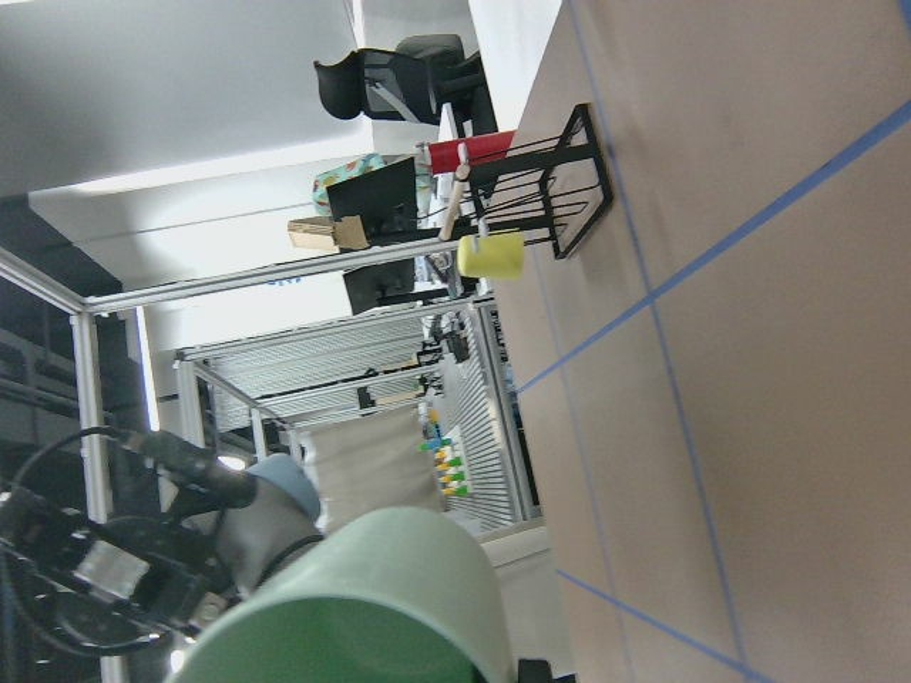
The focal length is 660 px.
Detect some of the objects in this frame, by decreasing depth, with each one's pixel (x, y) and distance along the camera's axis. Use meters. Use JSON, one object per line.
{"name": "black wire dish rack", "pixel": [555, 189], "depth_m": 0.971}
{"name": "yellow cup", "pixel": [496, 255], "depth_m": 0.917}

